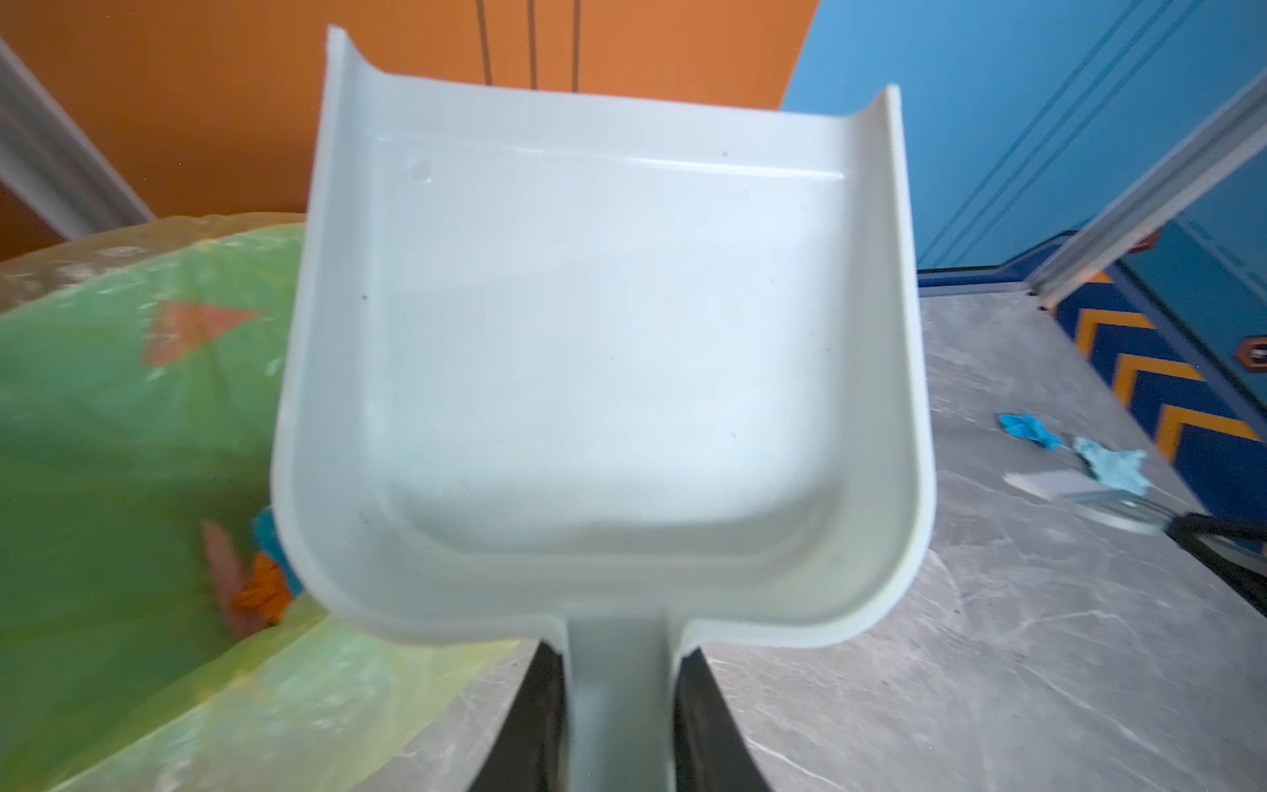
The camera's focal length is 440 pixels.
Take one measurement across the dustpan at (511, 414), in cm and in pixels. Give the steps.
Real size ≈ 12.5 cm
Endpoints: (283, 391), (931, 459)
Size in the image = √((931 − 283)² + (459 − 391)²) = 652 px
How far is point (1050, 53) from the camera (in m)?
0.45
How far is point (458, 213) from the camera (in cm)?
10.6
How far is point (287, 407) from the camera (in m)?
0.08
